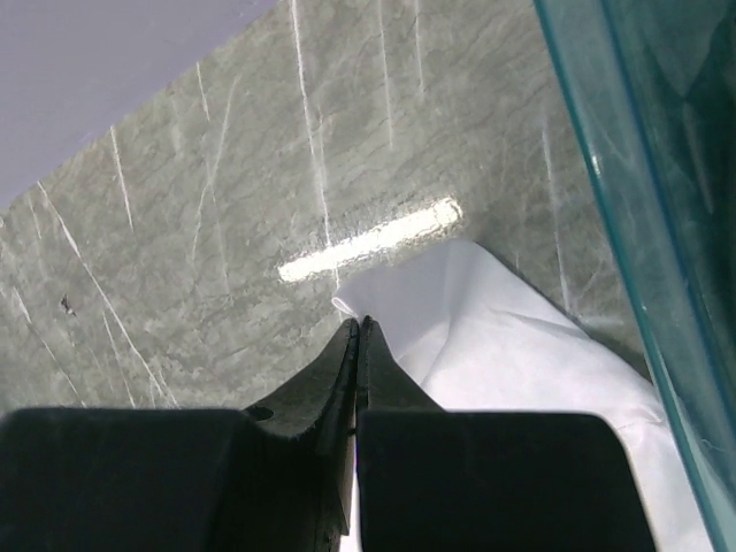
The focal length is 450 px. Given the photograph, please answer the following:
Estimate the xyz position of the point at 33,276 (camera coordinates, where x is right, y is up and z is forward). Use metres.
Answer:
(-0.274, -0.002, 0.356)

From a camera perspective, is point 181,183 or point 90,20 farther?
point 181,183

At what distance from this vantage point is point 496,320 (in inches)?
8.59

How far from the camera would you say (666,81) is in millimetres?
163

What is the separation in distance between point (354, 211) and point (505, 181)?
7.6cm

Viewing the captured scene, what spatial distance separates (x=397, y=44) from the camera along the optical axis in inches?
8.03

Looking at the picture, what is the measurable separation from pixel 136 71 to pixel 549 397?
0.278 meters

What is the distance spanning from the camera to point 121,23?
0.698 ft

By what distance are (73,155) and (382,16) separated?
235 mm

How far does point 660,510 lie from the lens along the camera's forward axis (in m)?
0.210

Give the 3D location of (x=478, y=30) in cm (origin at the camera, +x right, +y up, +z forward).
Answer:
(4.3, 10.3, 18.9)

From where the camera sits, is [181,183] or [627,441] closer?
[627,441]

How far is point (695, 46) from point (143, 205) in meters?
0.297

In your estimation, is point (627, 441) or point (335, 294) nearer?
point (627, 441)

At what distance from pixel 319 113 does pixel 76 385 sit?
1.040ft

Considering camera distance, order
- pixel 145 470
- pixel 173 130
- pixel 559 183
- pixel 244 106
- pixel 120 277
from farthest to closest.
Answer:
pixel 120 277, pixel 173 130, pixel 244 106, pixel 559 183, pixel 145 470

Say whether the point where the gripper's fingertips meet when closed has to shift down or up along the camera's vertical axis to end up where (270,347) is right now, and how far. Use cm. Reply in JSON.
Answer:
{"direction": "down", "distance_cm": 2.7}

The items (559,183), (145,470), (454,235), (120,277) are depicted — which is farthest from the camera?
(120,277)

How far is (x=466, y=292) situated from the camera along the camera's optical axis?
8.67 inches

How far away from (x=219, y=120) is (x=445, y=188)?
0.442ft

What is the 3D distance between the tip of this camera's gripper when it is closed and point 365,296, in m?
0.091

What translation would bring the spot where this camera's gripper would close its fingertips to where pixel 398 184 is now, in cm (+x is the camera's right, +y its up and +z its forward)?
(1.6, 6.2, 7.1)

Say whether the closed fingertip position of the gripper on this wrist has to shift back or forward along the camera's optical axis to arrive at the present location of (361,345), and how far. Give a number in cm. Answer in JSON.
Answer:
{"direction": "back", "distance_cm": 3.1}

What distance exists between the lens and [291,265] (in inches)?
10.12

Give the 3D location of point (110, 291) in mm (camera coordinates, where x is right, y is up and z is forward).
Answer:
(-193, -13, 325)

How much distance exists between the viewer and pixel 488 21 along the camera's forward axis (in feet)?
0.614

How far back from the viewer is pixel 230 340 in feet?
0.953
